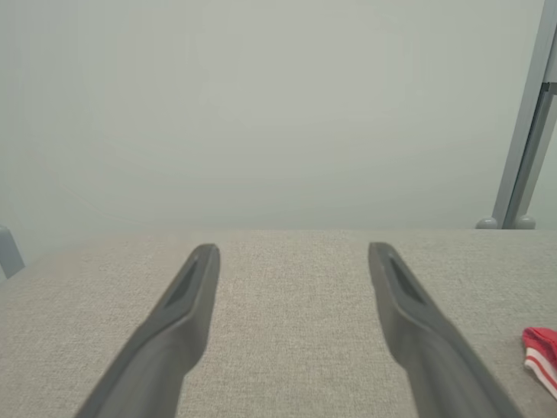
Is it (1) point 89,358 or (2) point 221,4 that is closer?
(1) point 89,358

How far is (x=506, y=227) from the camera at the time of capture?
72.9cm

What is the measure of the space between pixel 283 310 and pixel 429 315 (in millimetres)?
226

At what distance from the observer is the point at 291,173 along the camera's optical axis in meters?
0.700

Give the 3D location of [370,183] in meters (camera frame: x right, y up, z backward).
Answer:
(0.174, 0.049, -0.699)

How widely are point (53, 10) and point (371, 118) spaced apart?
539 mm

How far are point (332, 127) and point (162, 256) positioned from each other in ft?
1.295

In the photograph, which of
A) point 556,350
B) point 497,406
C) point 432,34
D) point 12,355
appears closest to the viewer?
point 497,406

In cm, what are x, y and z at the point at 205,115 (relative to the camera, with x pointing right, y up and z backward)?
(-12.5, 16.3, -66.5)

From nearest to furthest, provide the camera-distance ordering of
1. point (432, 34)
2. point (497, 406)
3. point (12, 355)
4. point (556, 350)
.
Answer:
point (497, 406) → point (556, 350) → point (12, 355) → point (432, 34)

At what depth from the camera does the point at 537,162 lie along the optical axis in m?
0.666

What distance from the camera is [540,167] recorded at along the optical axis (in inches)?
26.40

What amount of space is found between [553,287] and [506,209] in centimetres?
47.0

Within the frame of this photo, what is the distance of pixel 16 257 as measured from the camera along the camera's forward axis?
799 mm

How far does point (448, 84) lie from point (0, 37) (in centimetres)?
74.1

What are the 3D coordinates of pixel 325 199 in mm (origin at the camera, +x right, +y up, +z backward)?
(91, 19, -717)

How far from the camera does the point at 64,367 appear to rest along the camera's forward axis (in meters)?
0.259

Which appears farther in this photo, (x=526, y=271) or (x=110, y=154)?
(x=110, y=154)

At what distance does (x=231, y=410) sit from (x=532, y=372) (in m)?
0.193

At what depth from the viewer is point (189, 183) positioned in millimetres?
719

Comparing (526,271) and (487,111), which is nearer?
(526,271)

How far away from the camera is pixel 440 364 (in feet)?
0.221

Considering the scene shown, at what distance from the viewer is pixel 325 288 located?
1.043ft
